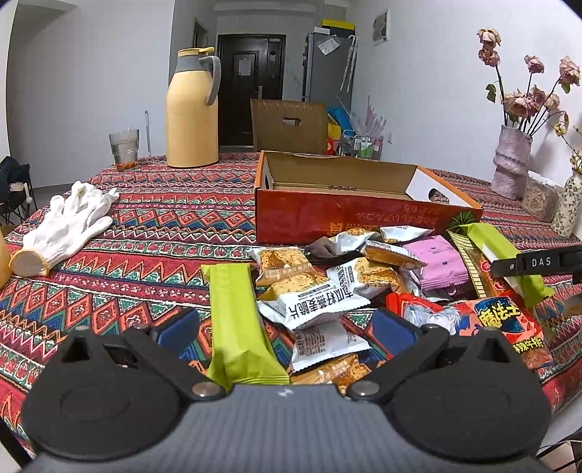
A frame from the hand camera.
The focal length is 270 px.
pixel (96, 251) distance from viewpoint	28.9 cm
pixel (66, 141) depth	230.1 cm
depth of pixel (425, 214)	31.9 cm
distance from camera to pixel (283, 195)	30.1 cm
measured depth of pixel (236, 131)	462.8 cm
